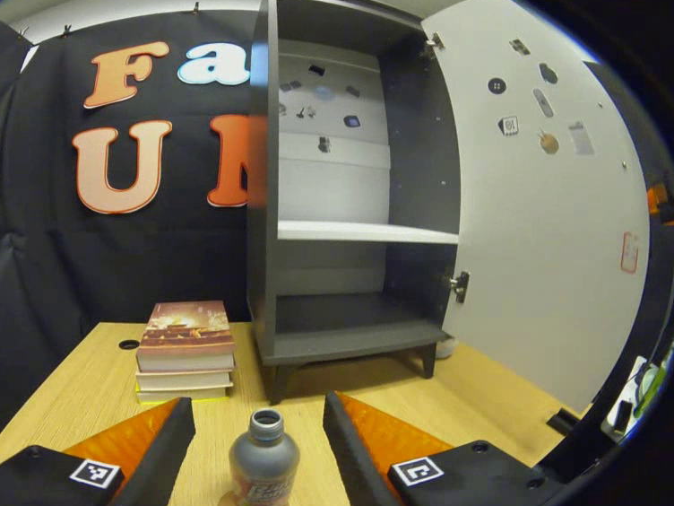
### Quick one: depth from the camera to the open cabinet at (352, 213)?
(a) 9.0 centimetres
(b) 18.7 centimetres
b

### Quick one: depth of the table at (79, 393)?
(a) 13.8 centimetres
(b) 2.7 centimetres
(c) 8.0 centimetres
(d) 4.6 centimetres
c

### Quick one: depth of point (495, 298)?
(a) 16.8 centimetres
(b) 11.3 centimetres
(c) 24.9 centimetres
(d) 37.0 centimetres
b

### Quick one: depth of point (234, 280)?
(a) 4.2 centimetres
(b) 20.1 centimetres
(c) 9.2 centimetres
b

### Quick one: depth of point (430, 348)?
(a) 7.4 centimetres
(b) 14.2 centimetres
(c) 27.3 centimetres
b

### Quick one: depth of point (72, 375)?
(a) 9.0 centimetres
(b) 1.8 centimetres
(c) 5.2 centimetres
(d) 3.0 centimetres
a

